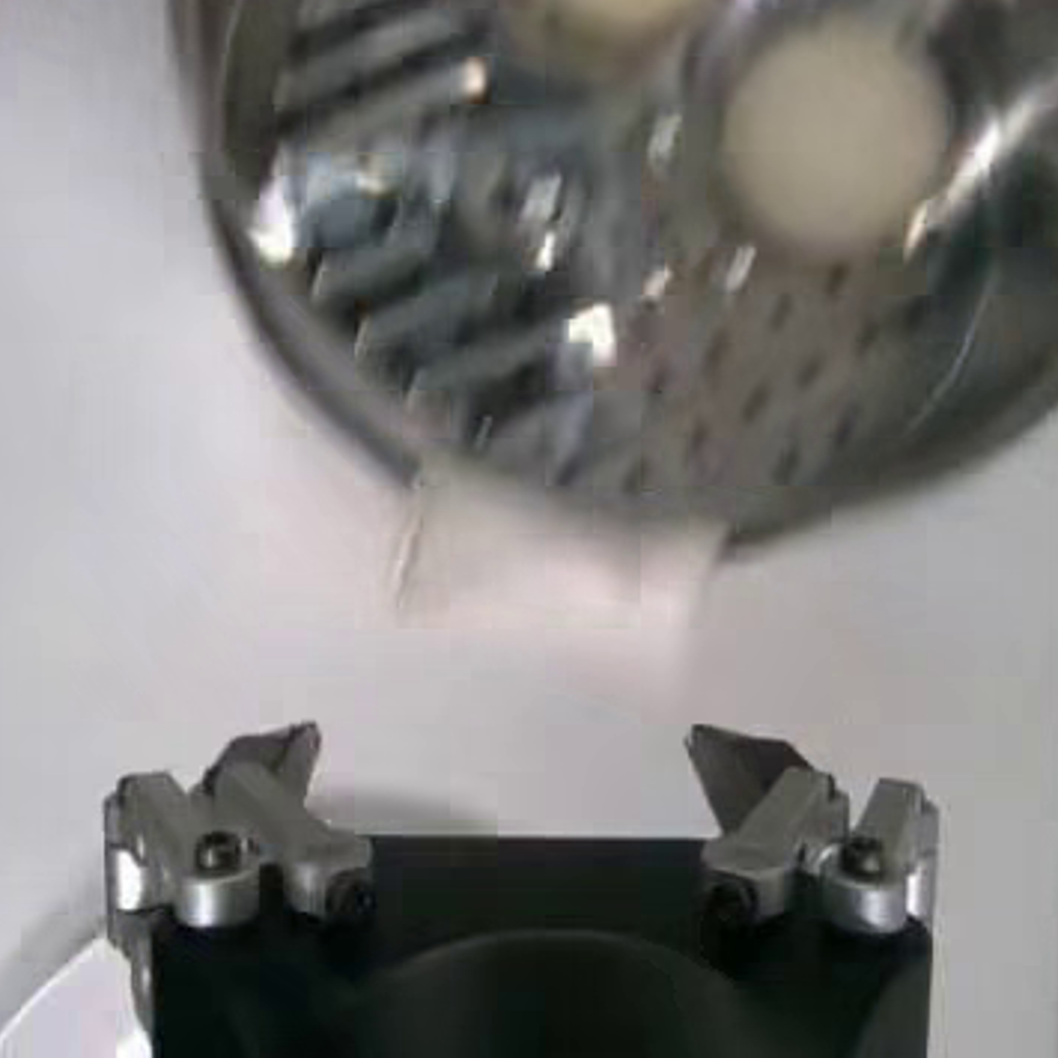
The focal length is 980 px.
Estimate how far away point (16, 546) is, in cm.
43.5
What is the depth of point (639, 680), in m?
0.460
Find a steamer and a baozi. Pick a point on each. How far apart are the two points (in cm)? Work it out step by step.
Steamer: pixel (481, 320), depth ~ 32.7 cm
Baozi: pixel (838, 126), depth ~ 30.7 cm
Difference across the image ~ 12.7 cm
Depth difference = 32.7 - 30.7 = 2.0 cm
Distance = sqrt(difference across the image**2 + depth difference**2) = sqrt(12.7**2 + 2.0**2) = 12.9 cm
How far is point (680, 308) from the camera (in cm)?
33.8
